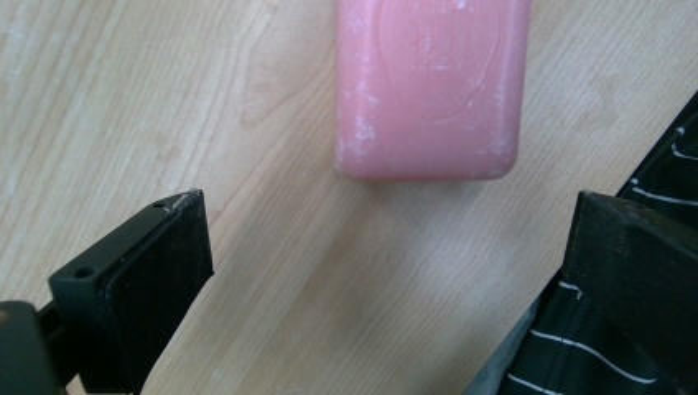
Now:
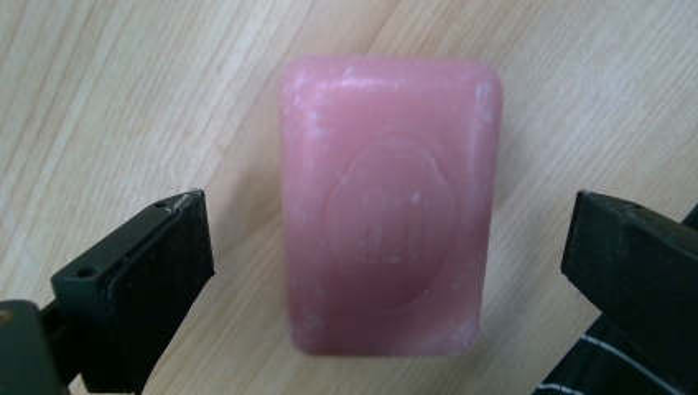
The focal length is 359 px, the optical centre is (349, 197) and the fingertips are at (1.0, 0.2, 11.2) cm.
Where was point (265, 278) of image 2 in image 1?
[308, 139]
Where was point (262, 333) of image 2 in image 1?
[304, 196]
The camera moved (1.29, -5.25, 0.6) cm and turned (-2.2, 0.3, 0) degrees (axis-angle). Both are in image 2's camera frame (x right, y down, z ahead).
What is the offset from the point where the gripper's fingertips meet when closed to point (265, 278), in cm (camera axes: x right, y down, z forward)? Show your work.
In image 1: (308, 139)
Lens distortion: small
Corrected for the turn = (308, 139) rotated by (2.2, -0.3, 0) degrees = (306, 125)
Disparity in y = 125 - 278 = -153 px
Pixels from centre = 125 - 197 = -72 px
Depth = (focal length * move down - pixels from centre * move ahead) / disparity = (359 * (-5.25) - (-72) * 0.6) / (-153) = (-1884.75 - (-43.2)) / (-153) = -1841.55 / (-153) = 12.0 cm
Right of the camera = (x - centre x) * depth / focal length = (265 - 349) * 12.0 / 359 = -2.8 cm
Down from the camera = (y - centre y) * depth / focal length = (278 - 197) * 12.0 / 359 = 2.7 cm
From the fingertips = (right, down, depth) - fingertips = (-2.8, 2.7, 12.0) - (1.0, 0.2, 11.2) = (-3.8, 2.5, 0.8) cm
Between the fingers? no
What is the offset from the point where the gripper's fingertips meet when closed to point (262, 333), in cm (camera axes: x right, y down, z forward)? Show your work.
In image 1: (304, 196)
Lens distortion: small
Corrected for the turn = (304, 196) rotated by (2.2, -0.3, 0) degrees = (302, 182)
Disparity in y = 182 - 333 = -151 px
Pixels from centre = 182 - 197 = -15 px
Depth = (focal length * move down - pixels from centre * move ahead) / disparity = (359 * (-5.25) - (-15) * 0.6) / (-151) = (-1884.75 - (-9)) / (-151) = -1875.75 / (-151) = 12.4 cm
Right of the camera = (x - centre x) * depth / focal length = (262 - 349) * 12.4 / 359 = -3.0 cm
Down from the camera = (y - centre y) * depth / focal length = (333 - 197) * 12.4 / 359 = 4.7 cm
From the fingertips = (right, down, depth) - fingertips = (-3.0, 4.7, 12.4) - (1.0, 0.2, 11.2) = (-4.0, 4.5, 1.2) cm
Between the fingers? no
